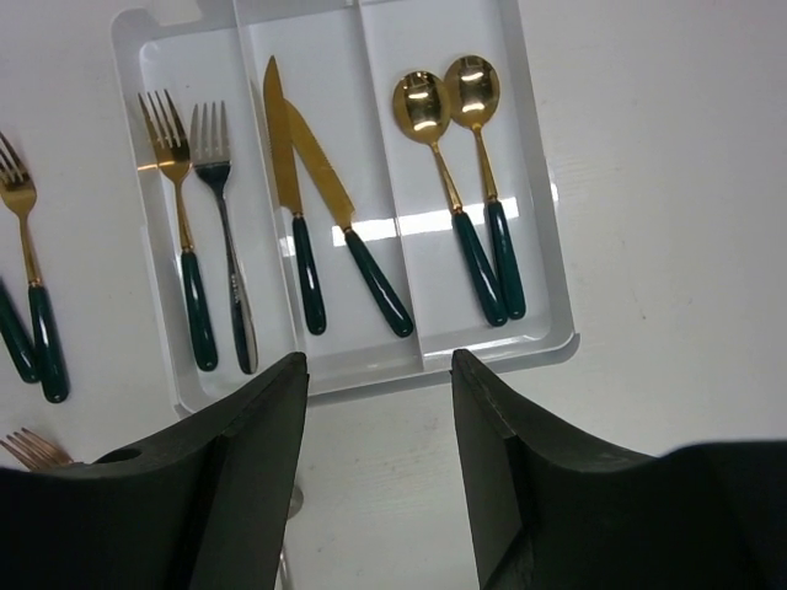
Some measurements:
you're the gripper. is the gold knife at (315, 160) less than 12 cm from your fingertips?
1) Yes
2) No
Answer: 2
How much does the wrist need to advance for the fingertips to be even with the white tray at (342, 54)?
1) 27.1 cm
2) 18.7 cm
Answer: 1
How far sideways must you move the gripper to be aligned with the white tray at (342, 54)?
1) left: 3.1 cm
2) right: 3.1 cm
Answer: 1
How far in front of the tool tip does the gold spoon at (471, 79) sit along the gripper's pointing direction, ignoring sideways offset?
1) 7.6 cm
2) 13.6 cm
3) 24.5 cm
4) 4.2 cm
Answer: 3
Lateral offset, tool tip to the gold spoon at (471, 79)?
1) left: 5.8 cm
2) right: 5.8 cm
Answer: 2
